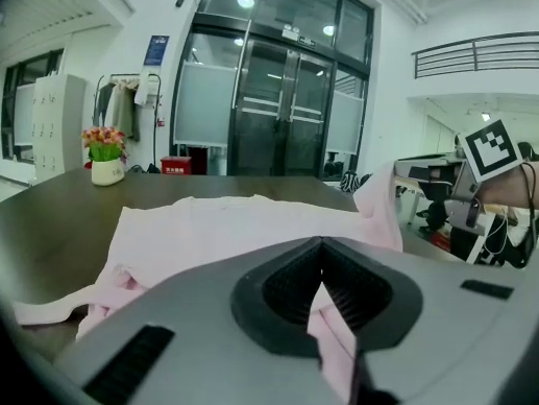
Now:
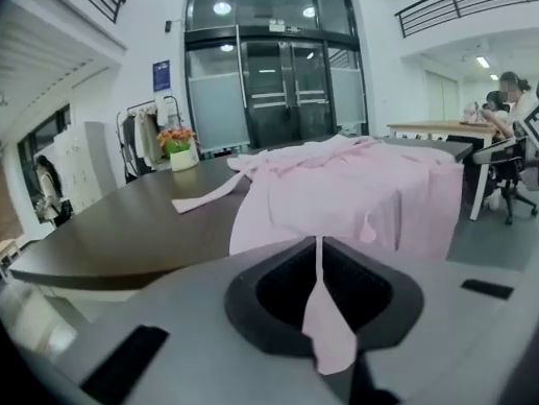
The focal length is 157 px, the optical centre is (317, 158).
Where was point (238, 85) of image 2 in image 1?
[232, 82]
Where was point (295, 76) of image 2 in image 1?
[295, 89]
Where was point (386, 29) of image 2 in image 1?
[399, 66]
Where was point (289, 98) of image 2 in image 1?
[282, 110]
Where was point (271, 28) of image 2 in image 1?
[284, 34]
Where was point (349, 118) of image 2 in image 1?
[340, 146]
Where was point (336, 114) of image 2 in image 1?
[327, 139]
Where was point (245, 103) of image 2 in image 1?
[234, 104]
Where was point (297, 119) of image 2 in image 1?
[285, 134]
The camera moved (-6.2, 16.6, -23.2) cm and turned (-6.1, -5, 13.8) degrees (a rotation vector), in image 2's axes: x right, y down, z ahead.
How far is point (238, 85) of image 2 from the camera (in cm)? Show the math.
Match in image 1: (232, 82)
Lens distortion: too large to triangulate
Depth by eye ≈ 239.1 cm
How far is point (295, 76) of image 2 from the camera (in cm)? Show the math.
Match in image 1: (295, 89)
Lens distortion: too large to triangulate
Depth by eye ≈ 273.1 cm
